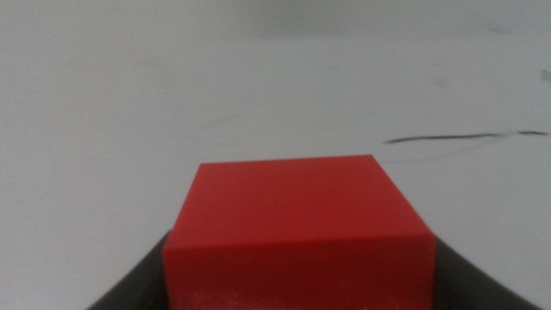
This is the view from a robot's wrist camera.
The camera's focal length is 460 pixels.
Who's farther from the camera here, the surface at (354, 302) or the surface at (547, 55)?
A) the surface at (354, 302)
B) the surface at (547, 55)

B) the surface at (547, 55)

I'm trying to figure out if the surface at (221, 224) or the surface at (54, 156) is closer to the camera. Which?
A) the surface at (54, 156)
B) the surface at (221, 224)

B) the surface at (221, 224)

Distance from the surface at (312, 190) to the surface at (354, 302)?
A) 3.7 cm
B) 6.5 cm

A) 3.7 cm

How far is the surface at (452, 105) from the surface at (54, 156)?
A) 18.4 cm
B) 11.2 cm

A) 18.4 cm

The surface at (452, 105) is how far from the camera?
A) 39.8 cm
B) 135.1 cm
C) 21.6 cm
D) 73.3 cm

C) 21.6 cm

